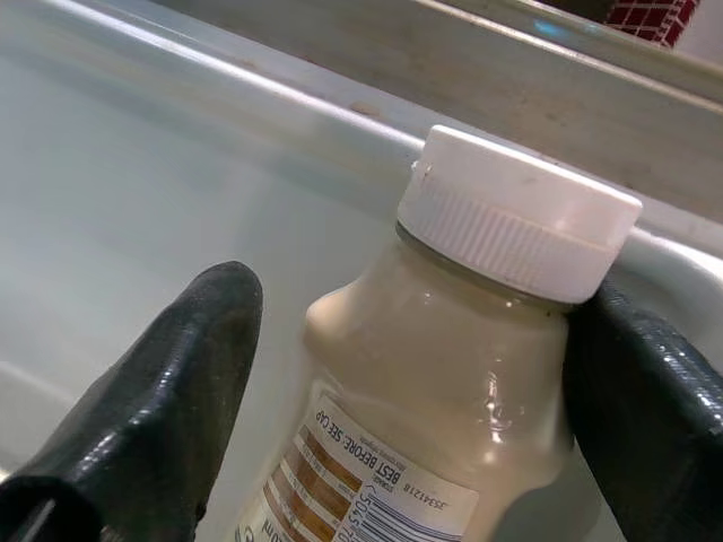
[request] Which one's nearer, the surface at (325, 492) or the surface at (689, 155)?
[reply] the surface at (325, 492)
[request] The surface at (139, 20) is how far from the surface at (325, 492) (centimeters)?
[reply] approx. 13.2 cm
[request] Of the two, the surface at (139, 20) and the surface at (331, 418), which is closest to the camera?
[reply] the surface at (331, 418)
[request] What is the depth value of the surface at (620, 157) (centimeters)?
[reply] approx. 11.6 cm
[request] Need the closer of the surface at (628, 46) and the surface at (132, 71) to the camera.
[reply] the surface at (628, 46)
